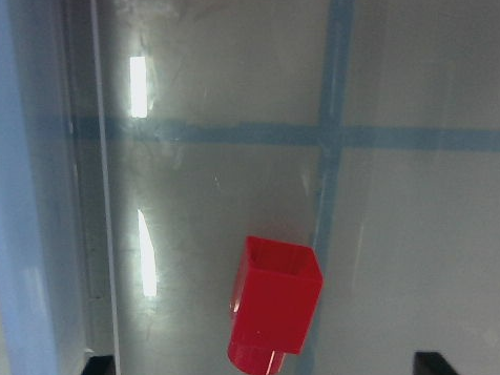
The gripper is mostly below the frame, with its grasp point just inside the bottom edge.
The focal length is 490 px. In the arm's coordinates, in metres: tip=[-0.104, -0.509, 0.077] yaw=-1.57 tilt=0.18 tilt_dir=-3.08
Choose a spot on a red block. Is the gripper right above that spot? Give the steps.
Red block: at (275, 304)
Spot straight below the gripper: (253, 306)
Error right in the picture ≈ 0.009 m
Error up in the picture ≈ 0.001 m
Picture right, in the arm's axes = (cos(yaw), sin(yaw)) = (cos(-1.57), sin(-1.57)) = (0.001, -1.000)
Picture up, in the arm's axes = (-sin(yaw), cos(yaw)) = (1.000, 0.001)
Move = error right * picture right + error up * picture up = 0.009 * (0.001, -1.000) + 0.001 * (1.000, 0.001) = (0.001, -0.009) m
New position = tip + move = (-0.104, -0.509) + (0.001, -0.009) = (-0.103, -0.518) m
Distance to move = sqrt(0.001^2 + (-0.009)^2) = 0.009 m
Lined up (within 0.02 m)? 0.009 < 0.02, so yes
